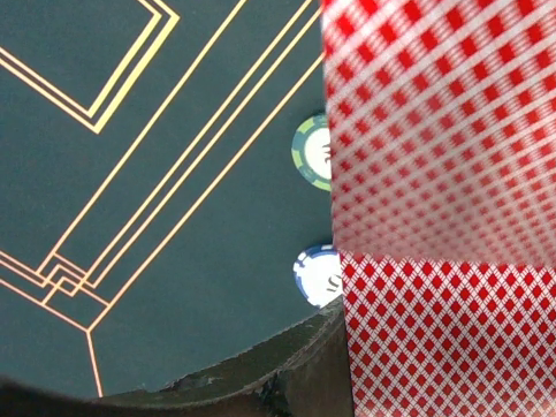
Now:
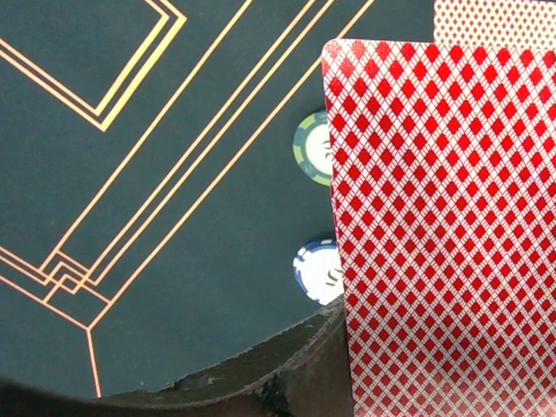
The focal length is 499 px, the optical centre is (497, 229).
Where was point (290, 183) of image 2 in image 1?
[289, 187]
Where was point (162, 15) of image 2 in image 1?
[154, 14]
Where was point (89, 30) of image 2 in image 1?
[79, 29]
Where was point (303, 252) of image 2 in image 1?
[303, 258]
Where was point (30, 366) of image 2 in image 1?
[31, 367]
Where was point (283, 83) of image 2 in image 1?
[281, 85]
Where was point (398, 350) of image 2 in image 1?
moved
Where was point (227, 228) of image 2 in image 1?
[225, 232]
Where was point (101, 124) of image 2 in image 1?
[95, 127]
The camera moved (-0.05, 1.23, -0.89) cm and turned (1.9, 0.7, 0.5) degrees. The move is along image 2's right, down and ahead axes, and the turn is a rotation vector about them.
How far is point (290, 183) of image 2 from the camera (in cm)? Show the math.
Match in image 1: (289, 187)
Lens distortion: small
Corrected for the turn = (289, 187) rotated by (-1.9, -0.7, -0.5) degrees = (282, 205)
Disparity in y = 205 − 183 = 22 px
Pixels from centre = 205 − 229 = -24 px
Depth = (focal length × move down − pixels from centre × move ahead) ÷ disparity = (499 × 1.23 − (-24) × (-0.89)) ÷ 22 = (613.77 − 21.36) ÷ 22 = 592.41 ÷ 22 = 26.9 cm
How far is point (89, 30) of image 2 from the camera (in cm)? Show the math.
Match in image 1: (79, 29)
Lens distortion: too large to triangulate
Estimated depth ≈ 23.5 cm
